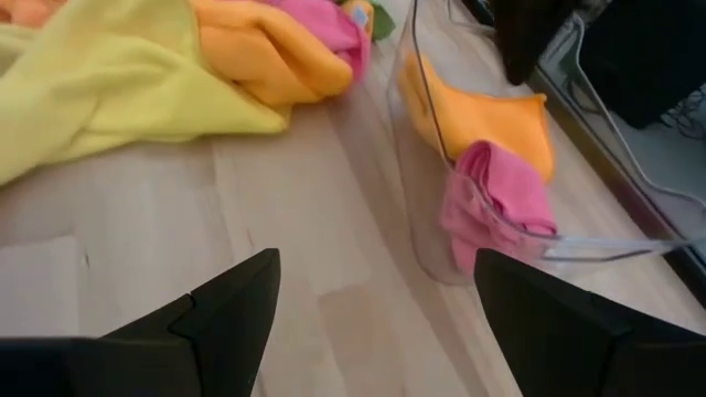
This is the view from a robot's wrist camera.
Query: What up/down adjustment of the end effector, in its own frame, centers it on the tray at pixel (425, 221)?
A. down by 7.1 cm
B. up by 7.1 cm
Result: A. down by 7.1 cm
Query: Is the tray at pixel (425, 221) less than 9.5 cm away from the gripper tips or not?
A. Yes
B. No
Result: B. No
